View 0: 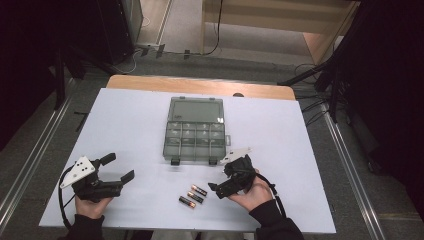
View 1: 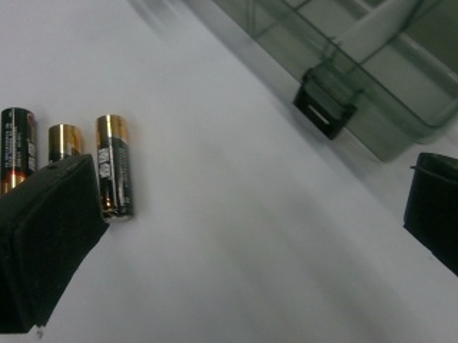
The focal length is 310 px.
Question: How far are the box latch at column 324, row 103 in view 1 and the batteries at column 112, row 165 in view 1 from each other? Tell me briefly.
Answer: Straight line: 0.096 m.

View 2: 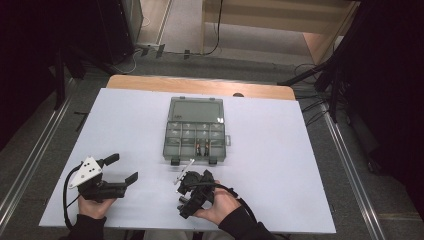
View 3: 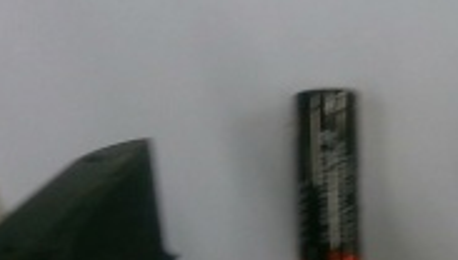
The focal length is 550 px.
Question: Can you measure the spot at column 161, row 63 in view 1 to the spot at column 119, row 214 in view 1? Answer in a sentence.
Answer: That's roughly 0.084 m.

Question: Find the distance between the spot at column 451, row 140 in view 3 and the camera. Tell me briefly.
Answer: 0.114 m or so.

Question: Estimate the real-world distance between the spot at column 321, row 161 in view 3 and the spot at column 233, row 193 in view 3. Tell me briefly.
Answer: About 0.025 m.

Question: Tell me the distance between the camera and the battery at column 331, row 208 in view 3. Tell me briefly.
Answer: Maybe 0.108 m.

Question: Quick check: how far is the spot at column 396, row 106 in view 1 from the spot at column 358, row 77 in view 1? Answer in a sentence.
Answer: It's about 0.017 m.

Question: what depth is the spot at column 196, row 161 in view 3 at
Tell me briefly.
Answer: Estimated at 0.129 m.

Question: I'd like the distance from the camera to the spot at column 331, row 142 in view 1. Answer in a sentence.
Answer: I'd say 0.146 m.

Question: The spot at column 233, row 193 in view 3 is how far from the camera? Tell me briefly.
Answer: 0.126 m or so.

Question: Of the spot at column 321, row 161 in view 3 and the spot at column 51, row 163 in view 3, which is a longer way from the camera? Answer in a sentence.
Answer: The spot at column 51, row 163 in view 3 is the farther one.

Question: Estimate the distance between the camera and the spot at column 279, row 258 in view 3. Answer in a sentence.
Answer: It's about 0.122 m away.

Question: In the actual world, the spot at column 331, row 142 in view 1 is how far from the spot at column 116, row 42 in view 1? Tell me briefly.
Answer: About 0.128 m apart.

